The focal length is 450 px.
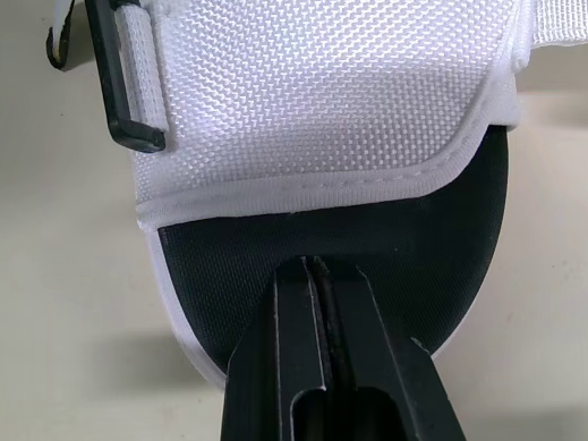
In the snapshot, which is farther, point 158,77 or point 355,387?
point 158,77

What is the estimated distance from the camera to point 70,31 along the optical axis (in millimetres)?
131

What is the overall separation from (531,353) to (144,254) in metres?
0.101

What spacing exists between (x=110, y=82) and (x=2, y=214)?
0.192 ft

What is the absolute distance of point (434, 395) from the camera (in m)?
0.061

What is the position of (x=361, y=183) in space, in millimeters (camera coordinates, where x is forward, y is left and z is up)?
(93, -14, 8)

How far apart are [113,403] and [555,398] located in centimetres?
10.8

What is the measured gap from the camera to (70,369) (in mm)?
104

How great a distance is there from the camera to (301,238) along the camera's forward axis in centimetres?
10.0

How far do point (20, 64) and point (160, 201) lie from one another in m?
0.072

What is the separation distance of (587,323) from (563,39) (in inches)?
2.98

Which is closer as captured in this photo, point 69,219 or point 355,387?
point 355,387

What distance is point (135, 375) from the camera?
0.342ft

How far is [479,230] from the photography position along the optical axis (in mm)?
105

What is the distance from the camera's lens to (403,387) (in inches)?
2.38

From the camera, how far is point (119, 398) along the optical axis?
10.3cm

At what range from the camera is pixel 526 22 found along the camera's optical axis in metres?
0.101

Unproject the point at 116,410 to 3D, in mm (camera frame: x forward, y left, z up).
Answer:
(102, 43, -46)

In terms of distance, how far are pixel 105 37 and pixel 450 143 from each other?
0.239 ft

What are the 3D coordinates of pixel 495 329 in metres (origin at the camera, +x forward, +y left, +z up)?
(0.111, -0.050, -0.027)

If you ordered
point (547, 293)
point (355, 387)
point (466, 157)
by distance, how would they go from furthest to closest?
point (547, 293) > point (466, 157) > point (355, 387)

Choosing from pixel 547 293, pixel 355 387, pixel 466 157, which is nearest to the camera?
pixel 355 387
